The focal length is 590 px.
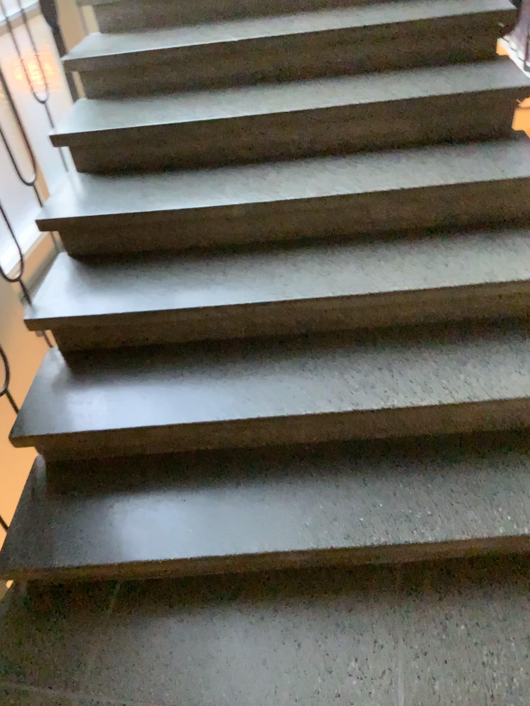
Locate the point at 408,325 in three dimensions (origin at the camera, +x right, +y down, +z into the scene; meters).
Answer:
(0.43, -0.06, 1.77)

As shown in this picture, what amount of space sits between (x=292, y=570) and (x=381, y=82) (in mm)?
1612

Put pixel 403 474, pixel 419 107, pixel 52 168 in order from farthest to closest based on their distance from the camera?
pixel 52 168, pixel 419 107, pixel 403 474

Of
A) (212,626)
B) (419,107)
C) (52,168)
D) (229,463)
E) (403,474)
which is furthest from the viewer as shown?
(52,168)

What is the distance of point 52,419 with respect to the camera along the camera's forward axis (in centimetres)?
165

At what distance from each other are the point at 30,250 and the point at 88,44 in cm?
94

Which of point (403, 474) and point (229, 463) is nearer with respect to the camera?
point (403, 474)

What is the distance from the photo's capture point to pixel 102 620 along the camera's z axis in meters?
1.48

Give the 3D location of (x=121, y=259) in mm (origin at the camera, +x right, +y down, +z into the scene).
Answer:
(-476, -289, 1978)

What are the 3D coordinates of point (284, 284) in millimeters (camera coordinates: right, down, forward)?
(60, -180, 1731)

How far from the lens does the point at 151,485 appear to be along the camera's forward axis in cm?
162

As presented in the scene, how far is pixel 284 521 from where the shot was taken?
4.87 feet

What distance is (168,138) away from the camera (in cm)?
203

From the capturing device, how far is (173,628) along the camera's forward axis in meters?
1.44

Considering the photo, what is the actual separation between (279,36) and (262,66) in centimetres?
12

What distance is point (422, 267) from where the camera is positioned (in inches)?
67.3

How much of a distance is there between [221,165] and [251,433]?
0.98 m

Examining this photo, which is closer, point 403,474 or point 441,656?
point 441,656

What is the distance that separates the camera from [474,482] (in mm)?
1501

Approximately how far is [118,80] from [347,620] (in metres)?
1.99

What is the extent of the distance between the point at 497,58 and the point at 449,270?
3.16ft

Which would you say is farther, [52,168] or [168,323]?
[52,168]

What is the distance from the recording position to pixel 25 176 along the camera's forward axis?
2494 millimetres
